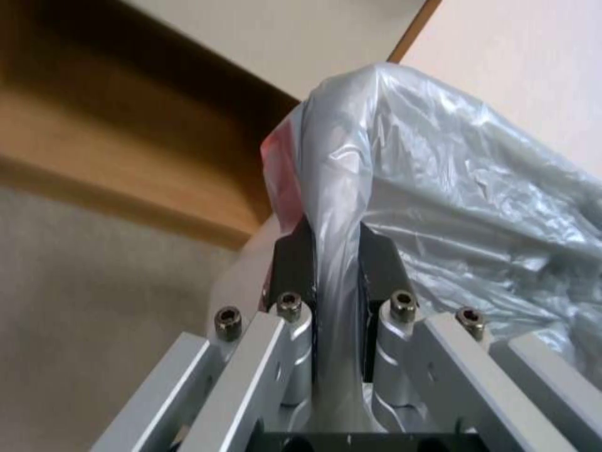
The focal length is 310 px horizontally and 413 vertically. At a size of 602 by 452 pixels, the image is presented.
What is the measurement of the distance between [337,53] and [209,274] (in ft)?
1.091

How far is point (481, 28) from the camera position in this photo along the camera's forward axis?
0.690 meters

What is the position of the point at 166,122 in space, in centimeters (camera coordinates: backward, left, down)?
(-49.8, 22.0, -13.1)

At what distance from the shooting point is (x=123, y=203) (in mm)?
428

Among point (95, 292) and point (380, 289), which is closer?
point (380, 289)

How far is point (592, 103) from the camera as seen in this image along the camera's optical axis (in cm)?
87.5

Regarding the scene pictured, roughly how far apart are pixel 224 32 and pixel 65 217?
32.0 cm

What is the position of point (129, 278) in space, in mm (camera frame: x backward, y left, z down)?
(-437, 246, 53)

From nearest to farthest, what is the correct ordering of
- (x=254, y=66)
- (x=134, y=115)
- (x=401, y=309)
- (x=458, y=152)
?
(x=401, y=309), (x=458, y=152), (x=254, y=66), (x=134, y=115)

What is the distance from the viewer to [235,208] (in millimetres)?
504

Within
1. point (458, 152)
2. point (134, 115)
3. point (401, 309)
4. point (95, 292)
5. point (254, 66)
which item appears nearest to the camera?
point (401, 309)

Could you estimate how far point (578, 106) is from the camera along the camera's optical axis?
0.873m

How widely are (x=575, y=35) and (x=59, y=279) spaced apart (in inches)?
43.63

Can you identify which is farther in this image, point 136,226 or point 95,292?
point 136,226

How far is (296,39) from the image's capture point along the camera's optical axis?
29.1cm

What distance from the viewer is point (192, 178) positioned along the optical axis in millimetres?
482

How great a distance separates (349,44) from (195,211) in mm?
288

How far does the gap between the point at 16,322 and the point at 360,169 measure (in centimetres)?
43.7

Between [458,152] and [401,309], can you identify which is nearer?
[401,309]

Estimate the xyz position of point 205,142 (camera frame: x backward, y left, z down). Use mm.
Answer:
(-527, 164, -112)

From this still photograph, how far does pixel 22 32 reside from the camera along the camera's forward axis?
387 mm

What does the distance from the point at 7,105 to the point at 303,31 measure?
375 millimetres

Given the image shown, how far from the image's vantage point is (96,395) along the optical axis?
14.33 inches
